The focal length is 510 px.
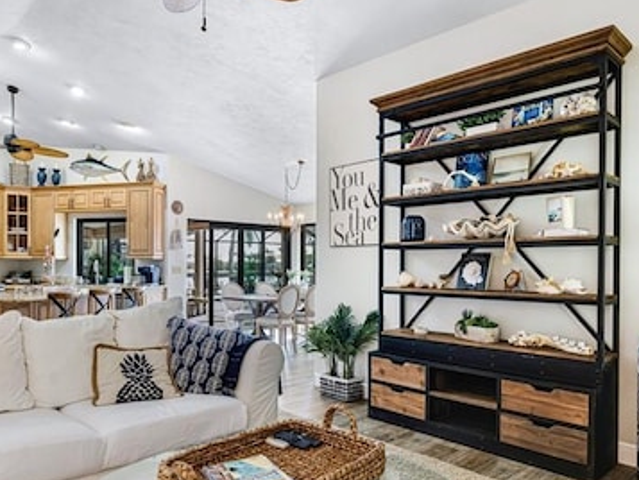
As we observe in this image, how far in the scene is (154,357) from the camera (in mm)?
2772

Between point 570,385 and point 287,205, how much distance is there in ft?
23.6

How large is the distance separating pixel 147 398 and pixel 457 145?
8.53 feet

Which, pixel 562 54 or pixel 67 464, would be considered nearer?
pixel 67 464

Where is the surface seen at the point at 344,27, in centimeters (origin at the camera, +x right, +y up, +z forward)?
(19, 167, 424)

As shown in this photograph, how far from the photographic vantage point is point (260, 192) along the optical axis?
9.51 meters

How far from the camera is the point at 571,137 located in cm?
341

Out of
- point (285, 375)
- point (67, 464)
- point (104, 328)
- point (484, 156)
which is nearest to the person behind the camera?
point (67, 464)

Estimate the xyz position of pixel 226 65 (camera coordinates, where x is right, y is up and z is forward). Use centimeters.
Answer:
(-90, 165, 499)

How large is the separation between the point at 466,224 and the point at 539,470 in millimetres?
1610

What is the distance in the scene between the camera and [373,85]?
460cm

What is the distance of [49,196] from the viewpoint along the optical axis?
7.91 metres

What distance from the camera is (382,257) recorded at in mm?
4117

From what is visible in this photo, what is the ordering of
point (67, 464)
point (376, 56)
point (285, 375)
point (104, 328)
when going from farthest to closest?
point (285, 375), point (376, 56), point (104, 328), point (67, 464)

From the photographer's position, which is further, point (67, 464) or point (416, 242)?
point (416, 242)

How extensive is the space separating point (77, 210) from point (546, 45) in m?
7.00

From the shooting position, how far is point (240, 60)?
485 centimetres

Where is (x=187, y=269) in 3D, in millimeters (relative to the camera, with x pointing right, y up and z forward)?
(-2232, -515, 8442)

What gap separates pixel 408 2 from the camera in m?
3.86

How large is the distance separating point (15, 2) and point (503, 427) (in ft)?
16.6

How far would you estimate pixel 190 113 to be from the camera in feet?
20.5

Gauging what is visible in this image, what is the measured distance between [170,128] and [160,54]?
6.34ft

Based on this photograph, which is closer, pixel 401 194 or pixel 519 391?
pixel 519 391
